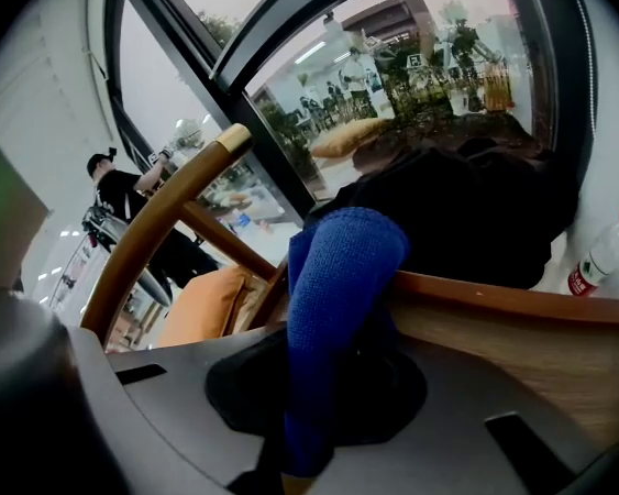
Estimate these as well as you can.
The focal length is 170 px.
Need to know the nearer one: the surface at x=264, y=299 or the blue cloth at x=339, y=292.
the blue cloth at x=339, y=292
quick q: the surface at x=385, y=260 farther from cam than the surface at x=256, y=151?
no
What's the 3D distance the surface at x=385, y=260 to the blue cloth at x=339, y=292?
0.026m
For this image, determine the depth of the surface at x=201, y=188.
0.115m
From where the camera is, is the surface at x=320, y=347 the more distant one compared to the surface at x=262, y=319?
no
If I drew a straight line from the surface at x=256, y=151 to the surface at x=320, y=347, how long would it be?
0.634m
